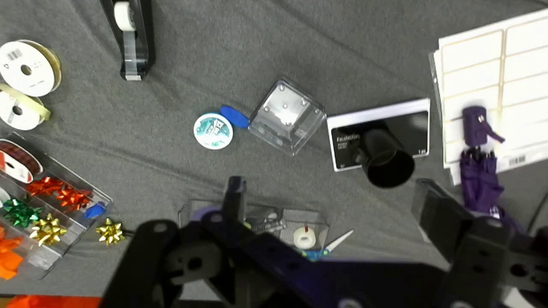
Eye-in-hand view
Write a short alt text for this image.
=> Overhead view of gift-wrapping supplies and other small items on a grey cloth, with a black robot gripper in the foreground.
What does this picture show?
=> A robot gripper is over a table covered in grey cloth, with ribbon spools, shiny gift bows, a tape dispenser, clear plastic containers, a black cup-like object, label sheets and a folded purple umbrella spread around.
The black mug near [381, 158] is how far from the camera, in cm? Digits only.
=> 63.5
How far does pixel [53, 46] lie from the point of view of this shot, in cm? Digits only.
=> 57.0
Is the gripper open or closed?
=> It looks open.
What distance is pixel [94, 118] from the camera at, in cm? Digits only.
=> 63.7
